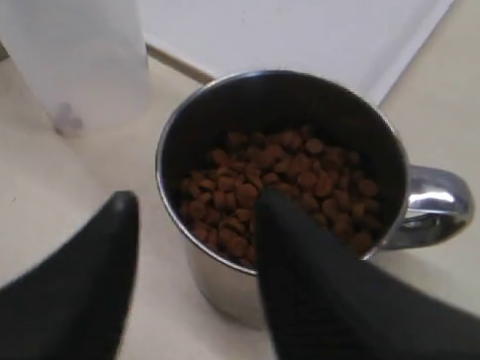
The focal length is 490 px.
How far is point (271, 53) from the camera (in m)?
0.32
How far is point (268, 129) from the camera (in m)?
0.23
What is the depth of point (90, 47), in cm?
23.7
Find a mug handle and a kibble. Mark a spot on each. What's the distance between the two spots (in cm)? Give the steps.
Mug handle: pixel (440, 212), depth ≈ 18.7 cm
Kibble: pixel (322, 175), depth ≈ 20.7 cm
Difference across the image ≈ 4.1 cm
Depth difference = 20.7 − 18.7 = 2.0 cm
Distance = √(difference across the image² + depth difference²) = √(4.1² + 2.0²) = 4.6 cm
